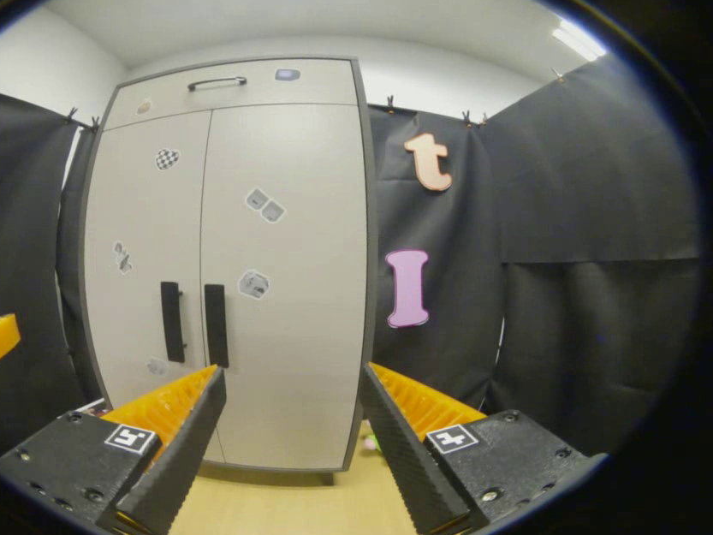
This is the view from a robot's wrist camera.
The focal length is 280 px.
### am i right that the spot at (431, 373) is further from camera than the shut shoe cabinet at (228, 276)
Yes.

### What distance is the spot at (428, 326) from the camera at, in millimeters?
Around 937 millimeters.

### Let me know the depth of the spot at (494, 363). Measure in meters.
Around 1.000 meters.

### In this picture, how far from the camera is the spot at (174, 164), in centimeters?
Around 34.3 centimeters.

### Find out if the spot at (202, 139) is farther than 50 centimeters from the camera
No.

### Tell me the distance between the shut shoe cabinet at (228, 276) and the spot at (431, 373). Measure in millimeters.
Around 875 millimeters.

